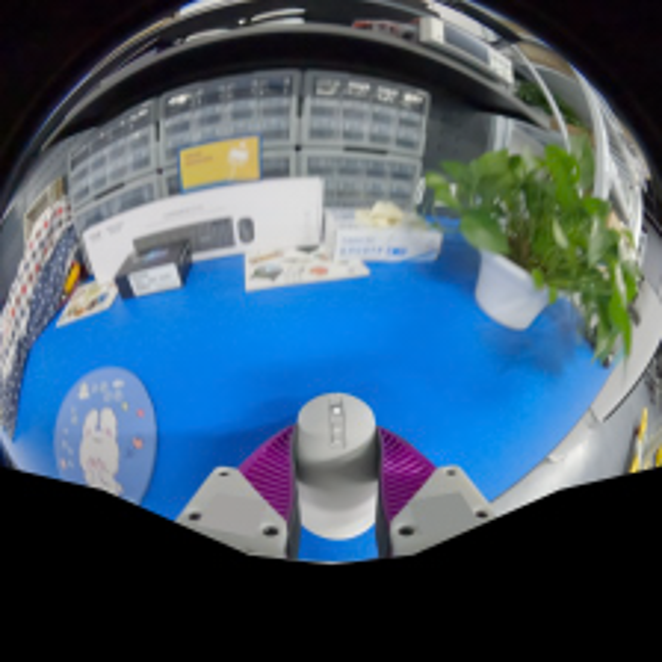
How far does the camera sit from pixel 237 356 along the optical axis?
29.1 cm

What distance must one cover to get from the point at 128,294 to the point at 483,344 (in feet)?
1.942

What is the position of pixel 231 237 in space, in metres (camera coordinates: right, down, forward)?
(-0.189, -0.175, 0.443)

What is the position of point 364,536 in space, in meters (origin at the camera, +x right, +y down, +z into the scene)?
(0.027, 0.168, 0.158)

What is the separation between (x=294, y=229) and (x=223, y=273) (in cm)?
15.9

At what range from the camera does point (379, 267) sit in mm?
456

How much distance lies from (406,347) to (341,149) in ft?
1.348

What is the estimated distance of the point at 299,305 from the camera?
0.365 meters

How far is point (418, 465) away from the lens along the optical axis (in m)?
0.102

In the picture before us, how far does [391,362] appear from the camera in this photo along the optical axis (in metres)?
0.298

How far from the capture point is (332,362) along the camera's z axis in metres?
0.293

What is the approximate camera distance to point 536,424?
0.228 meters

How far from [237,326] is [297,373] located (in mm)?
112

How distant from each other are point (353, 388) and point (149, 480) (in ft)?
0.779

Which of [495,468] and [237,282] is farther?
[237,282]

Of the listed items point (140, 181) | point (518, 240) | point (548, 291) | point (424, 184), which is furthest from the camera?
point (424, 184)

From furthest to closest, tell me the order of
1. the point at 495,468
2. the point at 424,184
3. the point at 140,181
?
the point at 424,184
the point at 140,181
the point at 495,468

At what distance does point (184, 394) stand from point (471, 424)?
31.5 centimetres

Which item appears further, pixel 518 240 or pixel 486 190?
pixel 518 240

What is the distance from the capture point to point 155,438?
0.648 ft

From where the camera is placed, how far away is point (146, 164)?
1.061 feet

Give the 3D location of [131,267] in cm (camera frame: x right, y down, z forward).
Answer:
(-35.7, -11.2, 34.5)

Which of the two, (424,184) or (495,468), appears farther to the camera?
(424,184)
